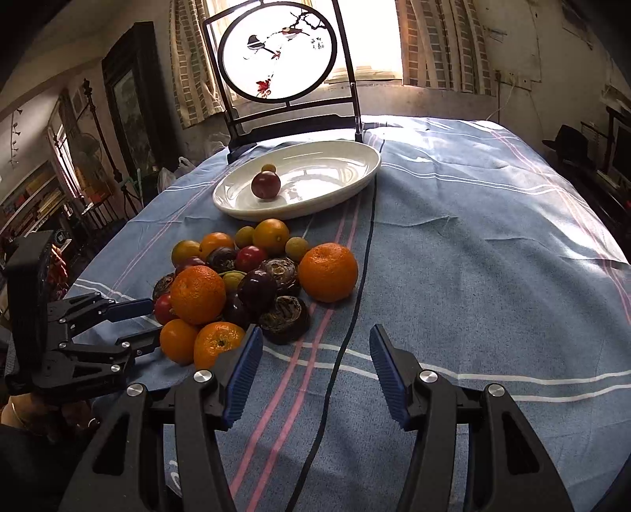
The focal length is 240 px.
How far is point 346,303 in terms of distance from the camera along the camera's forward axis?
185 mm

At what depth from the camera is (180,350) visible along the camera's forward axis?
0.486 ft

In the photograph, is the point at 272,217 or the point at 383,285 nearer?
the point at 383,285

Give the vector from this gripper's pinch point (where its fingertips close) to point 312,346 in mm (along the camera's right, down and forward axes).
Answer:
(-4, 17, 31)

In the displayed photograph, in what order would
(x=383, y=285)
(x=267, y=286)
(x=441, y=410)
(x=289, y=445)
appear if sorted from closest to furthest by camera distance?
1. (x=441, y=410)
2. (x=289, y=445)
3. (x=267, y=286)
4. (x=383, y=285)

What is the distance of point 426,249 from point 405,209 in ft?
0.238

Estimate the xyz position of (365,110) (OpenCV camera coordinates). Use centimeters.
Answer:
(25.0, -81.2, 104.3)

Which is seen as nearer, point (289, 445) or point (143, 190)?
point (289, 445)

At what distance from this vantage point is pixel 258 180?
0.303 m

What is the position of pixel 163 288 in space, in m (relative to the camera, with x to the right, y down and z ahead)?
(-0.158, 0.021, 0.214)

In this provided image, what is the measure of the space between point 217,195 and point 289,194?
0.358 feet

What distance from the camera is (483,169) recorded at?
12.45 inches

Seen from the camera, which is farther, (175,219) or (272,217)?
(175,219)

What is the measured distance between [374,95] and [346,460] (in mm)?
1332

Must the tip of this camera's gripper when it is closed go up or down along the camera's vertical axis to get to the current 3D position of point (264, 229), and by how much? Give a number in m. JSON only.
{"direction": "up", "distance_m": 0.074}

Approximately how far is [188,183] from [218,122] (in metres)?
1.033

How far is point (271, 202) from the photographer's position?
1.072 feet

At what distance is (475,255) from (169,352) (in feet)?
0.857

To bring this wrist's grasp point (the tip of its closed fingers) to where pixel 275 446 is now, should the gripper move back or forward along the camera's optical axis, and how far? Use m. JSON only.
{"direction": "back", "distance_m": 0.023}

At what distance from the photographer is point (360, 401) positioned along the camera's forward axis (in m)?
0.121

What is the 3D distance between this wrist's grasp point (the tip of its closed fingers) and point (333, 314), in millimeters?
51

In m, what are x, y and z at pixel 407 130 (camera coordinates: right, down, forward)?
(0.235, -0.360, 0.527)

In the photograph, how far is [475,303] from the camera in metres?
0.154

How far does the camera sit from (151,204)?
1.536 ft

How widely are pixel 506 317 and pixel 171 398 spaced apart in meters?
0.205

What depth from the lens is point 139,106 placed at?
1.036m

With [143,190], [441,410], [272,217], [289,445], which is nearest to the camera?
[441,410]
